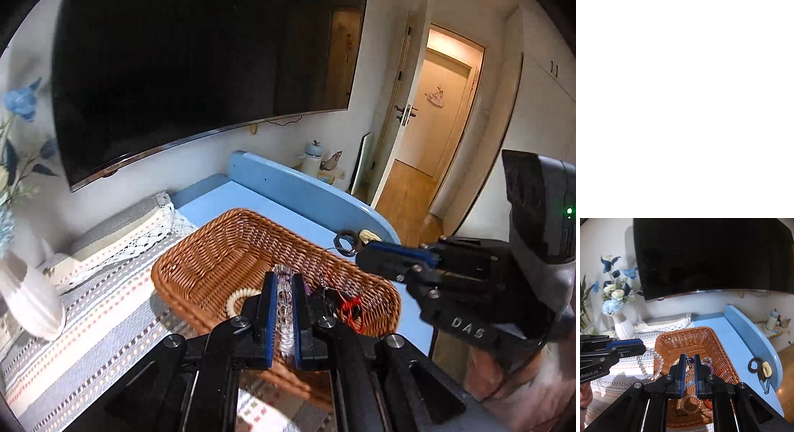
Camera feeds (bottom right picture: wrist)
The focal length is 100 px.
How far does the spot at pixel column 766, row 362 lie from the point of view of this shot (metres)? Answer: 0.214 m
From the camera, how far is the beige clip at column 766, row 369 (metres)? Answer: 0.209 m
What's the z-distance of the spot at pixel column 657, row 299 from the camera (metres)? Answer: 0.386 m
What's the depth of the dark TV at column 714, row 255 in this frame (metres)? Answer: 0.309 m
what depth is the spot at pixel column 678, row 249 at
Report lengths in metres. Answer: 0.288 m
